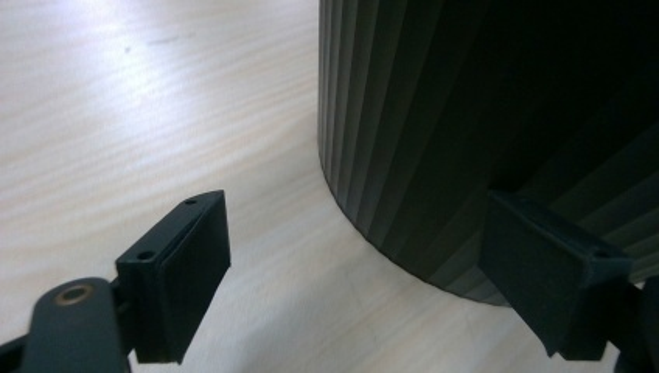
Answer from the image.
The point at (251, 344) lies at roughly 14.0 centimetres from the camera.
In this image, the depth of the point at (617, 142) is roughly 6.9 centimetres.
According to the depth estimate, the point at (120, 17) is 26.8 centimetres from the camera.
